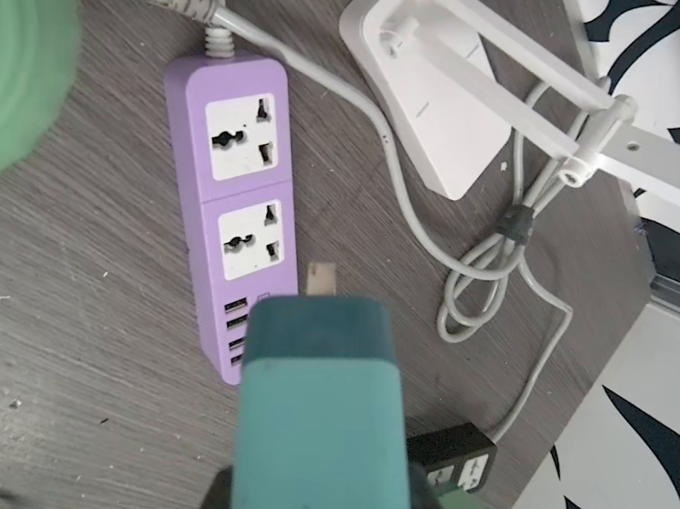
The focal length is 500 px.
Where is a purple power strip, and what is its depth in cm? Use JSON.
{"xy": [225, 94], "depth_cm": 21.7}
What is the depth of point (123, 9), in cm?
21.4
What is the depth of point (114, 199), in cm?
23.7
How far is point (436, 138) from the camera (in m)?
0.308
